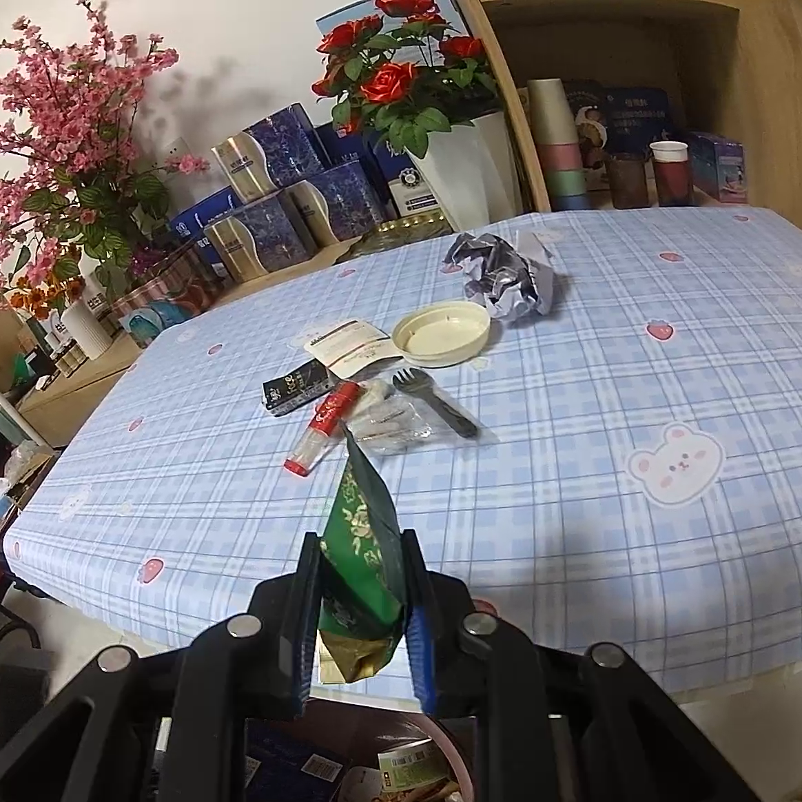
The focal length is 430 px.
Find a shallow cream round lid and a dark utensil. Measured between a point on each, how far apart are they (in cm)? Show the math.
Shallow cream round lid: pixel (444, 334), depth ≈ 37.9 cm
Dark utensil: pixel (413, 380), depth ≈ 34.4 cm
Gap across the image ≈ 6.0 cm
Depth gap = 37.9 - 34.4 = 3.5 cm
Straight-line distance = sqrt(gap across the image^2 + depth gap^2) = sqrt(6.0^2 + 3.5^2) = 6.9 cm
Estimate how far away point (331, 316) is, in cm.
50.7
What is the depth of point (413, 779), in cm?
37.5
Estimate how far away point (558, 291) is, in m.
0.364
